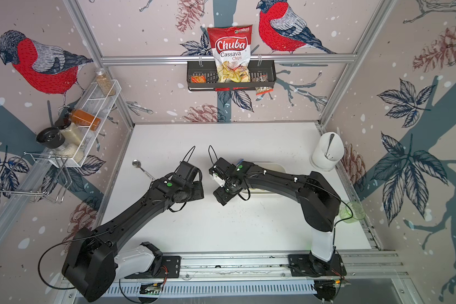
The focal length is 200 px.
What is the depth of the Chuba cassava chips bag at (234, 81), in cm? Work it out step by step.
Endpoints: (217, 82), (250, 80)
Real size ≈ 14.5 cm
Size in pixels = √((250 − 217)² + (82 − 80)²) = 33 px
Depth = focal length × real size ÷ size in pixels = 200 × 14.5 ÷ 33 = 87.9 cm
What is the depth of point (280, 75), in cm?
105.0
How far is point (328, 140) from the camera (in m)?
0.965
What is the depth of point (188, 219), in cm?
86.8
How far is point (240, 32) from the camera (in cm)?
80.8
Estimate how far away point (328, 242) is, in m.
0.566
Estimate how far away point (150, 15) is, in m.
0.828
